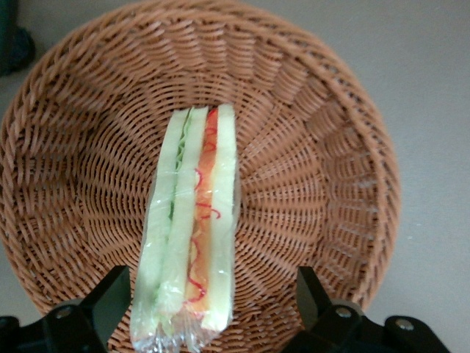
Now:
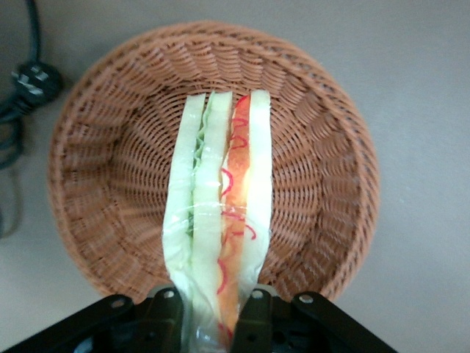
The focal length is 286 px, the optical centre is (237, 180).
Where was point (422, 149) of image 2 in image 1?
[438, 183]
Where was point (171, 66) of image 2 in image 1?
[171, 48]
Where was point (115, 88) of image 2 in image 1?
[99, 64]
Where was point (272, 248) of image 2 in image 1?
[260, 277]
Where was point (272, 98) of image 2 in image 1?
[283, 104]
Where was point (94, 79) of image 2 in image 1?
[72, 47]
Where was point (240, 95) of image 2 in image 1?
[247, 95]
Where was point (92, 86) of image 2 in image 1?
[69, 56]
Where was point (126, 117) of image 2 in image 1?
[108, 102]
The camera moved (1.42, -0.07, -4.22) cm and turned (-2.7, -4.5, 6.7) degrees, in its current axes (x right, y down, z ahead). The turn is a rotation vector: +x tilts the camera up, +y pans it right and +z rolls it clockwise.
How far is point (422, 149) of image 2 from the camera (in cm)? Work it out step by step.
Match in image 1: (438, 183)
Lens distortion: small
Corrected for the turn = (438, 183) rotated by (2.7, 4.5, -6.7) degrees = (472, 143)
Disparity in x = 472 − 422 = 50 px
Pixels from centre = 472 − 237 = 235 px
Depth = (focal length × move right − pixels from centre × move ahead) ÷ disparity = (286 × 1.42 − 235 × (-4.22)) ÷ 50 = (406.12 − (-991.7)) ÷ 50 = 1397.82 ÷ 50 = 28.0 cm
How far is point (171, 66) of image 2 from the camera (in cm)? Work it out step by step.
Match in image 1: (171, 48)
Lens distortion: small
Corrected for the turn = (171, 48) rotated by (2.7, 4.5, -6.7) degrees = (177, 41)
Disparity in y = 41 − 66 = -25 px
Pixels from centre = 41 − 180 = -139 px
Depth = (focal length × move down − pixels from centre × move ahead) ÷ disparity = (286 × (-0.07) − (-139) × (-4.22)) ÷ (-25) = (-20.02 − 586.58) ÷ (-25) = -606.6 ÷ (-25) = 24.3 cm
